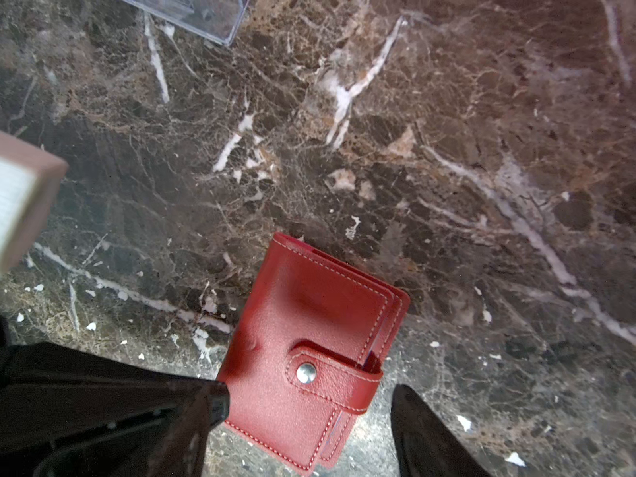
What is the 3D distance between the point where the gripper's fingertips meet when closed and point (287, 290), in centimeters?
5.3

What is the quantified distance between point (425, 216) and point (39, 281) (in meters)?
0.28

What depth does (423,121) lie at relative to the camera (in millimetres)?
147

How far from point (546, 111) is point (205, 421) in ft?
0.64

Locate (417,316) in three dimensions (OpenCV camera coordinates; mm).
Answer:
(53, 40, 149)

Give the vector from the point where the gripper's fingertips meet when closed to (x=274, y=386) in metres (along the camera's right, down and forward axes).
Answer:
(-0.017, 0.021, 0.046)

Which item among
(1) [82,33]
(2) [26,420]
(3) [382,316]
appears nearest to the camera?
(2) [26,420]

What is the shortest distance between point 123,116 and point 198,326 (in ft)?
0.46

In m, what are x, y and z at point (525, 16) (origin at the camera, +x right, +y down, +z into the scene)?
(0.100, -0.100, 0.140)

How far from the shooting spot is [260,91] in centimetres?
15.9

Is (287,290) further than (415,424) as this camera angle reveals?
Yes

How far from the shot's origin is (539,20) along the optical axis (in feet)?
0.46

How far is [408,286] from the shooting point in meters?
0.15

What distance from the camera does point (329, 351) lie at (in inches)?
5.35

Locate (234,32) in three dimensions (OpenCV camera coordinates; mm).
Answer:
(-51, -115, 161)

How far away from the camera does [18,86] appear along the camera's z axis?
18.7 centimetres

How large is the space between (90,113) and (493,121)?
0.825 ft

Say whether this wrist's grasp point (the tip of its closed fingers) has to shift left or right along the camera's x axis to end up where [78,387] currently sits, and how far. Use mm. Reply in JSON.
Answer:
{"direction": "left", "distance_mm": 80}

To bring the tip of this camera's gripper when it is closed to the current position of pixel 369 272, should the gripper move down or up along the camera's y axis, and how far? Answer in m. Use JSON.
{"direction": "up", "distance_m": 0.035}

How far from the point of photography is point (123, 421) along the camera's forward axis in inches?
3.48

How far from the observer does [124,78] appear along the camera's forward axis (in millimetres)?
173

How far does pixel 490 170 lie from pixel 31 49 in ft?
1.03

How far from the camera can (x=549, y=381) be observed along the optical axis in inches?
5.52

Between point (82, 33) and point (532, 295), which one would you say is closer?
point (532, 295)

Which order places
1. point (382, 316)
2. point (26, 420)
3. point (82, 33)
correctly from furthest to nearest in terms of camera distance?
point (82, 33), point (382, 316), point (26, 420)

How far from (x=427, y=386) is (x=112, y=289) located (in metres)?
0.21
